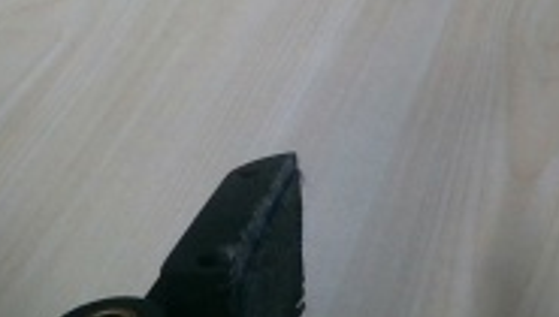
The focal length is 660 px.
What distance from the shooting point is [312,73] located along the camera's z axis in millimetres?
207

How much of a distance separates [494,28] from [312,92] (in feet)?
0.205

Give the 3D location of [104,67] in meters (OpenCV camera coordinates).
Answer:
(-0.055, -0.029, 0.226)

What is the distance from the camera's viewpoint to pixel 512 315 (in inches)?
5.87

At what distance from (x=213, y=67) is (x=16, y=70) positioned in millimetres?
65

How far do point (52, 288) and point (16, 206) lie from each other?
0.101 feet

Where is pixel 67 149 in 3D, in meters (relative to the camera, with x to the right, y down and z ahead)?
(-0.060, -0.003, 0.208)

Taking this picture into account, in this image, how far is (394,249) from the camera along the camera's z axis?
16.6cm

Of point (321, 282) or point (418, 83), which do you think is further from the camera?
point (418, 83)

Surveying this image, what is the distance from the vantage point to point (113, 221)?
0.189 meters

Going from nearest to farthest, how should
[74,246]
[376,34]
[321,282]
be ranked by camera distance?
1. [321,282]
2. [74,246]
3. [376,34]

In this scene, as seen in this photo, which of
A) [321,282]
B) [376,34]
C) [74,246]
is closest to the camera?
[321,282]

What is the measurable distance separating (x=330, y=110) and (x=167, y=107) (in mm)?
50

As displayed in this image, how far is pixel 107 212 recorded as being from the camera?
191 millimetres

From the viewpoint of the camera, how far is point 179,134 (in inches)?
7.99

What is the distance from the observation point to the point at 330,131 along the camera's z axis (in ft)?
0.633

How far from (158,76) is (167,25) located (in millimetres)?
24

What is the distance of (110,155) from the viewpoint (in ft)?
0.667

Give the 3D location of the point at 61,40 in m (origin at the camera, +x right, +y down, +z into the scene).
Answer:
(-0.071, -0.039, 0.237)

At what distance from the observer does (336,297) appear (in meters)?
0.162

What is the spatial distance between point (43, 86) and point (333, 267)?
0.116 metres

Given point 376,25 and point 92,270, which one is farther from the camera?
point 376,25

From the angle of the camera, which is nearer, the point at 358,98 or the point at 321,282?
the point at 321,282
